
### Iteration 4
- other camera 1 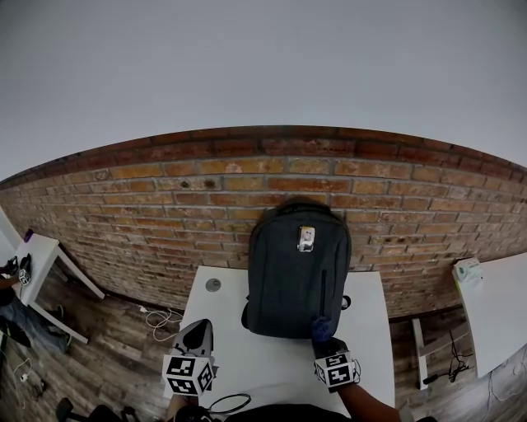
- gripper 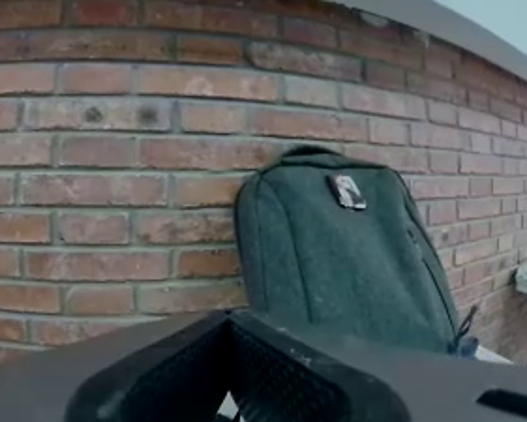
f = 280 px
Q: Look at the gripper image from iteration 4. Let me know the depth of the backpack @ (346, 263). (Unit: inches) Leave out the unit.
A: 12.1

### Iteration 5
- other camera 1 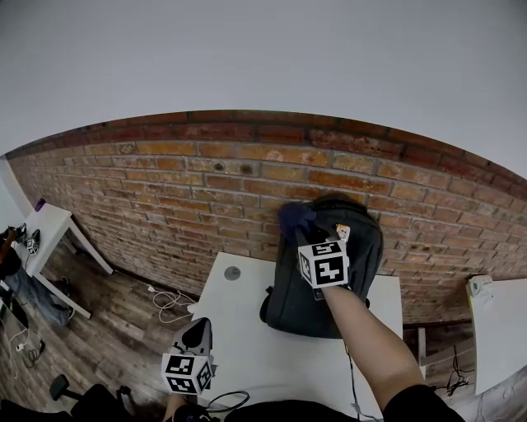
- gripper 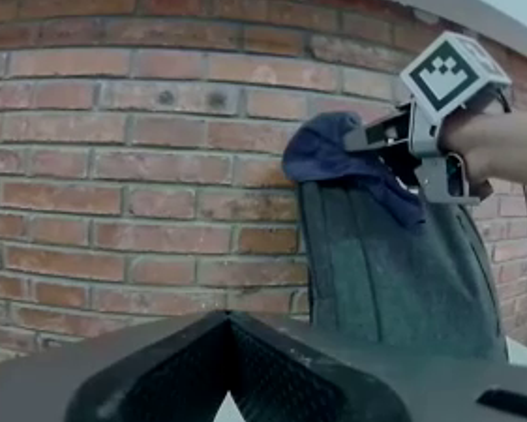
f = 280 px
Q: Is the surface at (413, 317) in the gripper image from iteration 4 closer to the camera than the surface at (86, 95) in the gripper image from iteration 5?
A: yep

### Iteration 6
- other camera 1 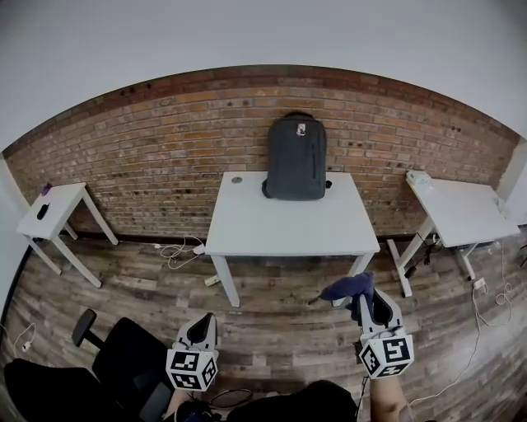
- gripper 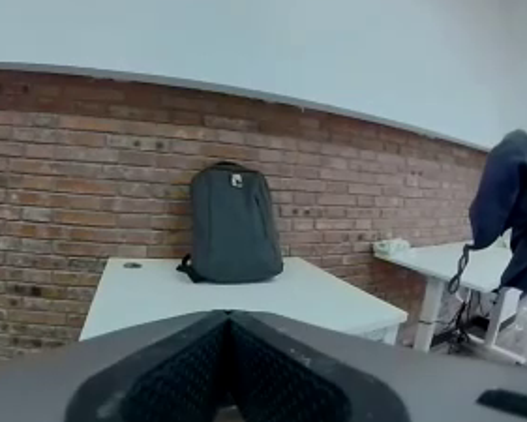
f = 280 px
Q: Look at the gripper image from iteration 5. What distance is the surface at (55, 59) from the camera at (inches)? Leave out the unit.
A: 13.9
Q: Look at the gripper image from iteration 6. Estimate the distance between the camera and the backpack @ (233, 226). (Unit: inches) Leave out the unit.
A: 34.2
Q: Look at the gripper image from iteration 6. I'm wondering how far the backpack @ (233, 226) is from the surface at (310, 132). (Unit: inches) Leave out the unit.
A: 24.3
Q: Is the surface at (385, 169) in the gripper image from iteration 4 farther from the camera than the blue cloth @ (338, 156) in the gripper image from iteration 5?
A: yep
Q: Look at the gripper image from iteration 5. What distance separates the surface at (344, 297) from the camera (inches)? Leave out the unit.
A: 11.8
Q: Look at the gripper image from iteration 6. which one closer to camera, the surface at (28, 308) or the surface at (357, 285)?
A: surface at (28, 308)
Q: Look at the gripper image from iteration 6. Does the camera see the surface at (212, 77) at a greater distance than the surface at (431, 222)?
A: nope
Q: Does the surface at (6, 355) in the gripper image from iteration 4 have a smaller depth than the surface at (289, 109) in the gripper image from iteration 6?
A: yep
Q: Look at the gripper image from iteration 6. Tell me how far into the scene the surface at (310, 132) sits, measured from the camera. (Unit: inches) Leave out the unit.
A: 48.4
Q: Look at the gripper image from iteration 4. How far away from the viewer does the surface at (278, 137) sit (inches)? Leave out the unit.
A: 18.3
